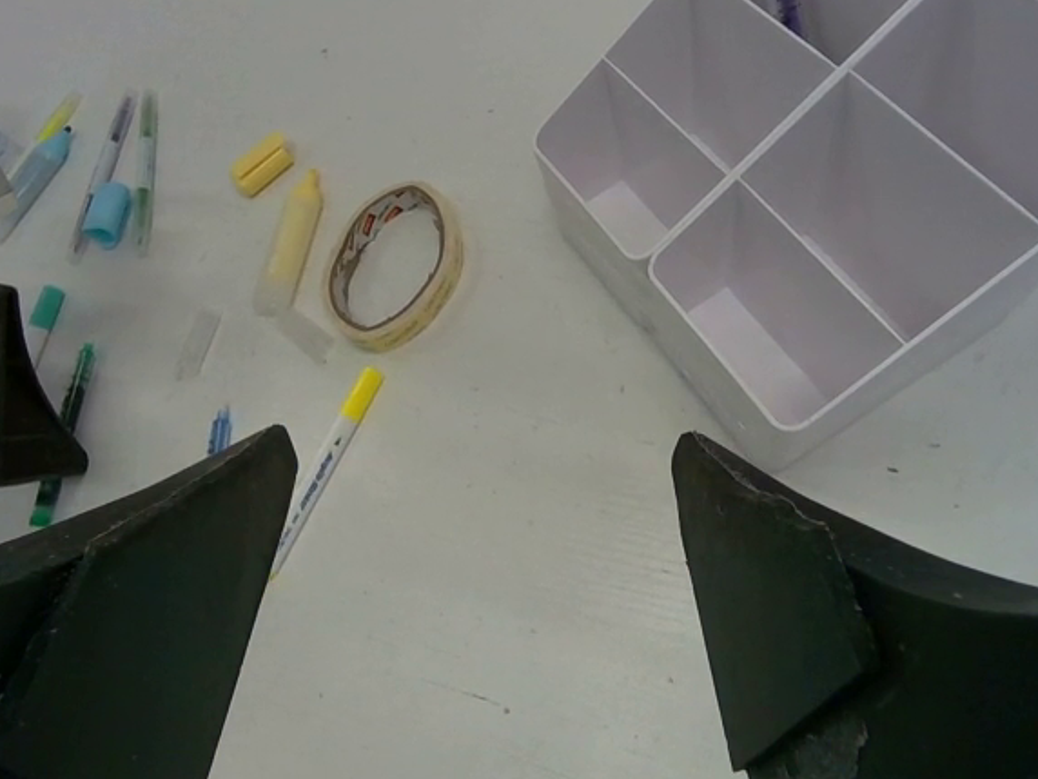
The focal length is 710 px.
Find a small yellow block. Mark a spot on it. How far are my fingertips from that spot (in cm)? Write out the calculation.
Where the fingertips would meet: pixel (482, 447), depth ≈ 14.9 cm
Small yellow block: pixel (267, 158), depth ≈ 46.4 cm
Ahead = object depth − fingertip depth = 46.4 − 14.9 = 31.5 cm
Right of the fingertips ≈ -15.4 cm
Down from the fingertips ≈ -15.4 cm
Total distance = √(ahead² + right² + down²) = √(31.5² + (-15.4)² + (-15.4)²) = 38.3 cm
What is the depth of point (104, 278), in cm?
47.7
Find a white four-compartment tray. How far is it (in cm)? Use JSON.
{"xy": [815, 216], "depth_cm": 34.3}
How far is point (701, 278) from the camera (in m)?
0.339
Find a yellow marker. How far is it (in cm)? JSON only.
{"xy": [360, 398], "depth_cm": 38.5}
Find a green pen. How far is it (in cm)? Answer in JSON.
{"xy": [146, 147], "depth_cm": 51.0}
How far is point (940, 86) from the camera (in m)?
0.283
